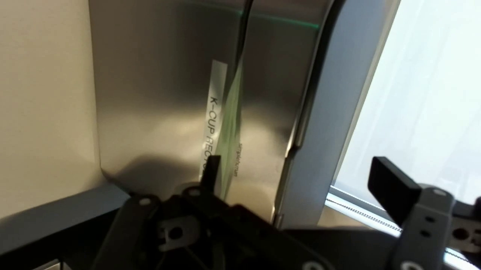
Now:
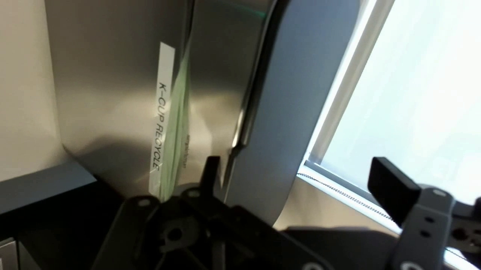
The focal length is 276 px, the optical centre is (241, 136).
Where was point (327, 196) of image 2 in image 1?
[343, 216]
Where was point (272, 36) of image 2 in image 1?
[325, 45]
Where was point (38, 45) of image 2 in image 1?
[85, 75]
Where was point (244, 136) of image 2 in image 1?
[298, 137]
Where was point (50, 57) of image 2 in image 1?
[93, 85]
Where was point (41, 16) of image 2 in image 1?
[88, 49]
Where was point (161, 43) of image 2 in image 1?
[213, 60]
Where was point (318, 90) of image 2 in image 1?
[351, 99]
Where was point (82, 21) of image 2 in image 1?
[131, 49]
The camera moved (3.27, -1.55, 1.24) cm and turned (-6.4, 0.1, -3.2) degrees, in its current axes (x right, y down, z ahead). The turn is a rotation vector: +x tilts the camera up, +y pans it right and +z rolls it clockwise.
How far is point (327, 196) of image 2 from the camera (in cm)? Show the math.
Same point in image 1: (343, 216)
Lens distortion: small
With the camera's turn undone = (343, 216) rotated by (6.4, -0.1, 3.2) degrees = (336, 189)
Shift in x = 336 − 327 = 9 px, too small to triangulate
Depth by eye ≈ 75.7 cm
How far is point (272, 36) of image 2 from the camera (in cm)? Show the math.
Same point in image 1: (325, 45)
Lens distortion: small
With the camera's turn undone = (325, 45) rotated by (6.4, -0.1, 3.2) degrees = (334, 15)
Shift in x = 334 − 272 = 62 px
Pixels from centre = 334 − 241 = 93 px
Depth = (focal length × move right − pixels from centre × move ahead) / shift = (276 × 3.27 − 93 × 1.24) / 62 = (902.52 − 115.32) / 62 = 787.2 / 62 = 12.7 cm
